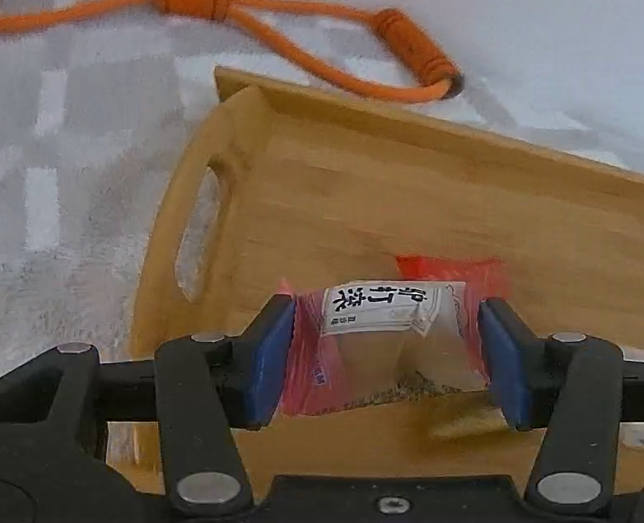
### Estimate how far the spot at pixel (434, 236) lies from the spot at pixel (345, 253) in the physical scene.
about 55 mm

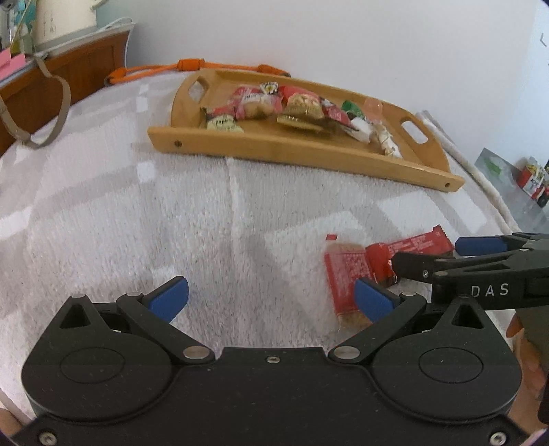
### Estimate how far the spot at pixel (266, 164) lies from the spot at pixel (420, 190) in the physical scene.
about 188 mm

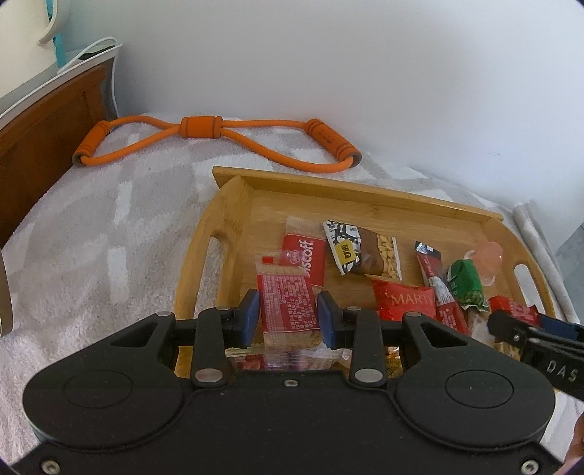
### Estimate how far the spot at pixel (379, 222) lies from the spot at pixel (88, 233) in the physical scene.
about 300 mm

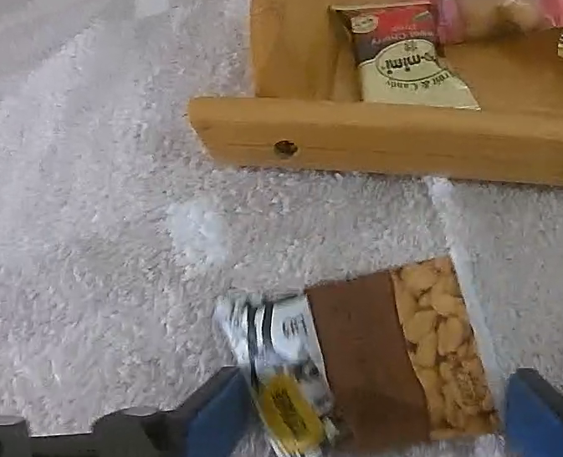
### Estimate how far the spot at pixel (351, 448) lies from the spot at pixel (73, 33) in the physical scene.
about 250 mm

